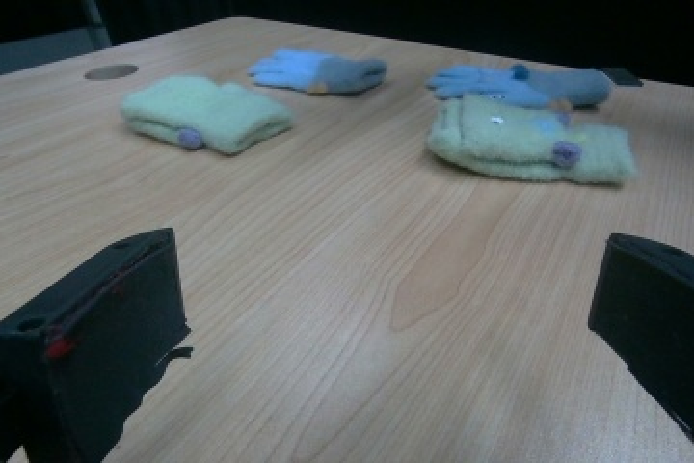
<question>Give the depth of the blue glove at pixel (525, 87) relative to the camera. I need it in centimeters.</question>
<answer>The depth is 32.7 cm.</answer>
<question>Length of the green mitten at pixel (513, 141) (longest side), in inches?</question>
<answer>4.5 in.</answer>
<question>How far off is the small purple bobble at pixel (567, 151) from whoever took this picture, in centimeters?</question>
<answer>I'd estimate 23.1 cm.</answer>
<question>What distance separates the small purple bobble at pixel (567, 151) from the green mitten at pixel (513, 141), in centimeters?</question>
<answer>Approximately 2.9 cm.</answer>
